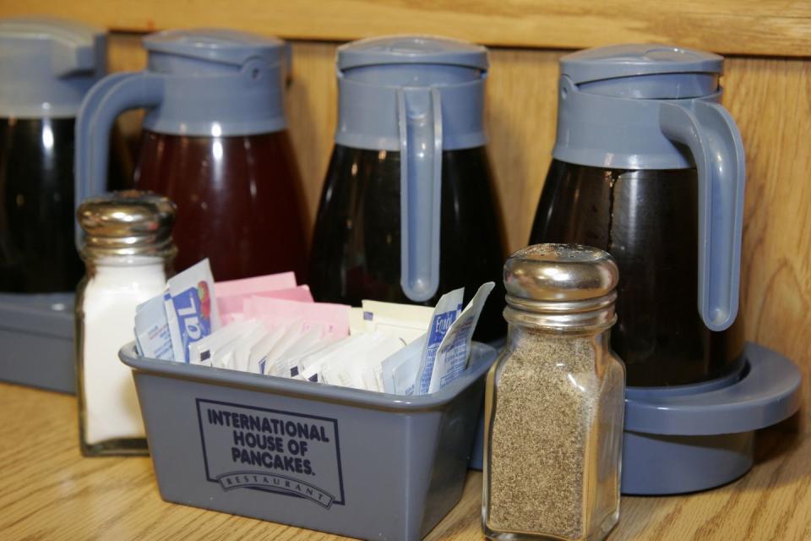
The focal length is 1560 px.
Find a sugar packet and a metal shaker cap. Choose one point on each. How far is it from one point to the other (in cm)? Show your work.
Sugar packet: at (437, 336), depth ≈ 59.0 cm
Metal shaker cap: at (562, 285), depth ≈ 55.1 cm
Difference across the image ≈ 4.8 cm
Depth difference = 59.0 - 55.1 = 3.9 cm
Distance = sqrt(difference across the image^2 + depth difference^2) = sqrt(4.8^2 + 3.9^2) = 6.2 cm
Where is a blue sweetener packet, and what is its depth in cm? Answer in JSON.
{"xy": [458, 341], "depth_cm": 58.9}
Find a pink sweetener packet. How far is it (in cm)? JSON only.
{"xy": [302, 314], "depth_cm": 63.7}
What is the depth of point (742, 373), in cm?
66.1
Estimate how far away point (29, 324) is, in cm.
73.3
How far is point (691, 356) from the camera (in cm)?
62.8
